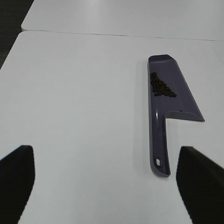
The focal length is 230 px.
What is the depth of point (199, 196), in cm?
9.9
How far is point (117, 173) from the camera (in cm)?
38.7
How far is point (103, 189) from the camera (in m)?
0.37
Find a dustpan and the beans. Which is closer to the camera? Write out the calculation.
Dustpan: at (160, 135), depth ~ 42.8 cm
Beans: at (160, 86), depth ~ 51.5 cm
Depths: 42.8 < 51.5
Closer: dustpan
